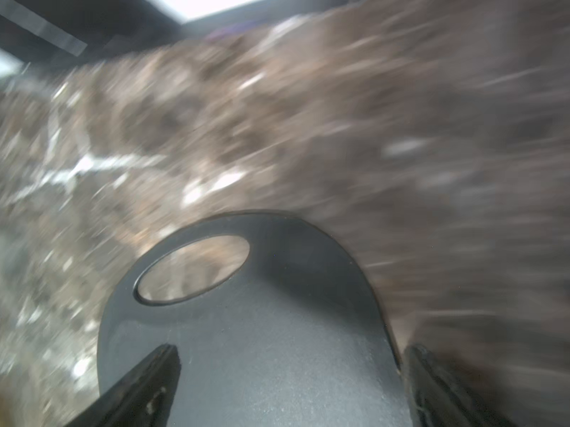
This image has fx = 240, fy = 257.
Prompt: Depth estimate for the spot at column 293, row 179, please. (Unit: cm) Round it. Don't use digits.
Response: twelve centimetres

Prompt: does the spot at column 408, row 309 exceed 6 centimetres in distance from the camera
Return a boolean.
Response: true

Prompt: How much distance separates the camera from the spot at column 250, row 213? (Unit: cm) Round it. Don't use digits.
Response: thirteen centimetres

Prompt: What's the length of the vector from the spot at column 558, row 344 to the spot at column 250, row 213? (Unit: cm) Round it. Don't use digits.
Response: twelve centimetres

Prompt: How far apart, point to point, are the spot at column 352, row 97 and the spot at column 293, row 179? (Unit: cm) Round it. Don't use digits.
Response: four centimetres

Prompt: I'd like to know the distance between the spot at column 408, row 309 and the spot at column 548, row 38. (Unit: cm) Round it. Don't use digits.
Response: ten centimetres

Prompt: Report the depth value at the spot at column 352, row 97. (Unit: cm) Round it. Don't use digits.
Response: eleven centimetres

